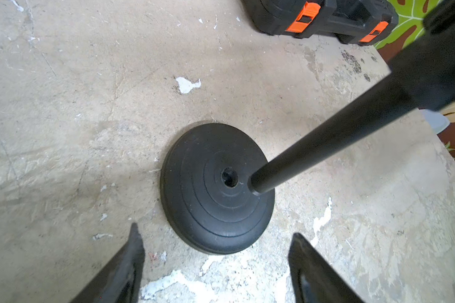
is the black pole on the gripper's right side Yes.
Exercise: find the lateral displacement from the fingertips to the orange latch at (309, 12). Right by 138 millimetres.
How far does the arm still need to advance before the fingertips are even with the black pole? 17 millimetres.
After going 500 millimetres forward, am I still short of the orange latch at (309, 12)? No.
